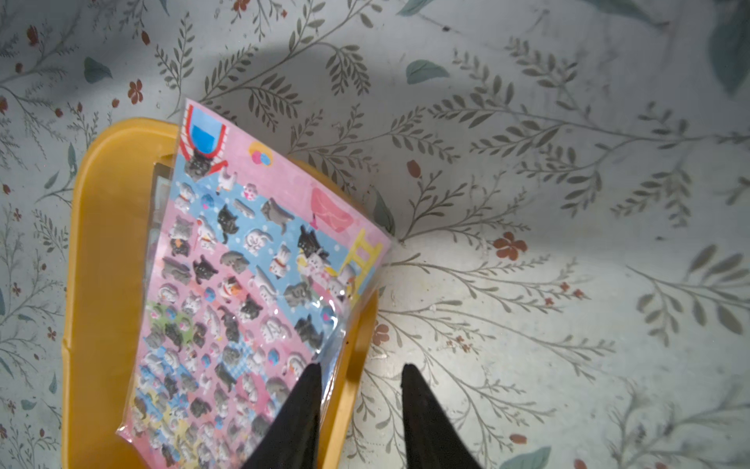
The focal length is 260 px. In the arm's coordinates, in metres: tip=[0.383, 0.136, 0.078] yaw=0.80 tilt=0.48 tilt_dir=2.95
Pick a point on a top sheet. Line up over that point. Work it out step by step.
Top sheet: at (244, 284)
Going straight down, the gripper lands at: (395, 311)
Error right in the picture ≈ -0.056 m
Error up in the picture ≈ 0.026 m
Picture right, in the arm's axes = (cos(yaw), sin(yaw)) = (cos(0.80), sin(0.80)) = (0.697, 0.717)
Picture up, in the arm's axes = (-sin(yaw), cos(yaw)) = (-0.717, 0.697)
Move = error right × picture right + error up × picture up = -0.056 × (0.697, 0.717) + 0.026 × (-0.717, 0.697) = (-0.058, -0.022) m
New position = tip + move = (0.383, 0.136) + (-0.058, -0.022) = (0.325, 0.114) m
Distance to move = √((-0.058)² + (-0.022)²) = 0.062 m
Lined up already (within 0.02 m)? 0.062 ≥ 0.02, so no
